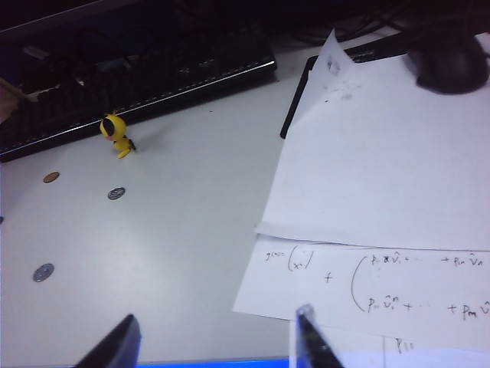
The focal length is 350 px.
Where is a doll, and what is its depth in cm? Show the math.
Location: (115, 134)
Opposite edges: (106, 117), (129, 152)
Size in the image = sqrt((129 - 106)**2 + (152 - 117)**2) = 42 px
Real size ~ 5.3 cm
Depth = focal length * real size / size in the image = 350 * 5.3 / 42 = 44.2 cm
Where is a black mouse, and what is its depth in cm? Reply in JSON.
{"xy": [448, 64], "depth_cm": 35.3}
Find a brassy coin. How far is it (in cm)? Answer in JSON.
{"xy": [50, 176], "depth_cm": 44.4}
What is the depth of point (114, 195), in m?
0.376
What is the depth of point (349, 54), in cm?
47.6
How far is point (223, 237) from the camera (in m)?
0.287
